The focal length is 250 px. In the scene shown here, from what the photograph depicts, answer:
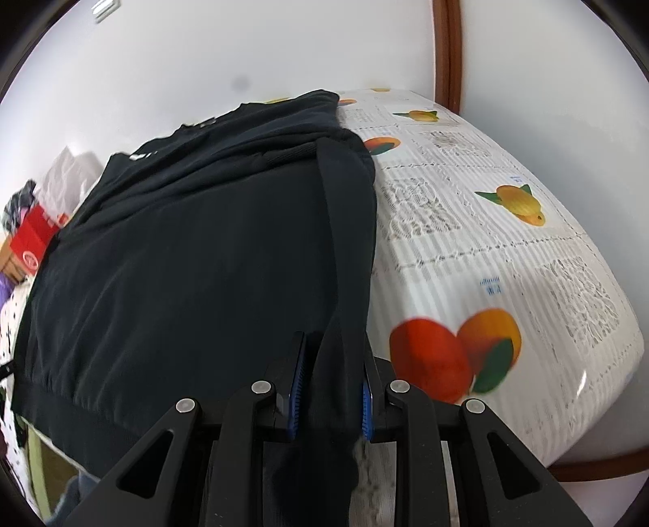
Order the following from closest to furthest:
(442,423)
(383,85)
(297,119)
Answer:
(442,423)
(297,119)
(383,85)

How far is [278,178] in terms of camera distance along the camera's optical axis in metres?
0.212

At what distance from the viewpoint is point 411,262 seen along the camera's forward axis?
0.144 m

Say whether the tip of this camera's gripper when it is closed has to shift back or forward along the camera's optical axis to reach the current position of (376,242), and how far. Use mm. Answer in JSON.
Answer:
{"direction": "forward", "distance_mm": 28}

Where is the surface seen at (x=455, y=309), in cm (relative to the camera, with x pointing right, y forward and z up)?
(6.7, 12.2, -1.8)

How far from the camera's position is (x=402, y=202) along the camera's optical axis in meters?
0.180

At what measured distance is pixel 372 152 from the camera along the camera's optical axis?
239mm

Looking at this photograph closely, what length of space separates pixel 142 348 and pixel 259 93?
22.87 inches

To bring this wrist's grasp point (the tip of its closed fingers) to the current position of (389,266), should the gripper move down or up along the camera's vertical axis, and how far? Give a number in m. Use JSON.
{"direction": "up", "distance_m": 0.041}

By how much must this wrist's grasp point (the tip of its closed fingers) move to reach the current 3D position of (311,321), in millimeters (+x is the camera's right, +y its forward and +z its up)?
(-11, 1, 12)

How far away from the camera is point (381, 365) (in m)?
0.094

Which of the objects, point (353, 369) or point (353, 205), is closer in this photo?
point (353, 369)

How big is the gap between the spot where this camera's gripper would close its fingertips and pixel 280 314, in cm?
3.2

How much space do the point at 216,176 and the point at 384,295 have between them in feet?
0.682

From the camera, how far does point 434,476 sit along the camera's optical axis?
41mm

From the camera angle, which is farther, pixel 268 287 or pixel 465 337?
pixel 268 287

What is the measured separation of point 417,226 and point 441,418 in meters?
0.128

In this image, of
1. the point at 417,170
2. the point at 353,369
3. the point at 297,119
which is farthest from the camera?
the point at 297,119

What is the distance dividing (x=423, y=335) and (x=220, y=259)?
135mm

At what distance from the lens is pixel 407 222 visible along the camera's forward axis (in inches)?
6.54

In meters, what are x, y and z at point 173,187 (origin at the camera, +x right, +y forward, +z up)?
(-0.179, 0.236, 0.100)

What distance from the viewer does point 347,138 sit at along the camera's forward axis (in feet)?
0.774

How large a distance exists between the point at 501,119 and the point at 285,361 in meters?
0.546

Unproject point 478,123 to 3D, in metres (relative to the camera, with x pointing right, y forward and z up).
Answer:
(0.332, 0.411, 0.338)

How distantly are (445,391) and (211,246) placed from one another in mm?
174

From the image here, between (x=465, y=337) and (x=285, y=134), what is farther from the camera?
(x=285, y=134)

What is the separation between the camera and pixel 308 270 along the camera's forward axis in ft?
0.489
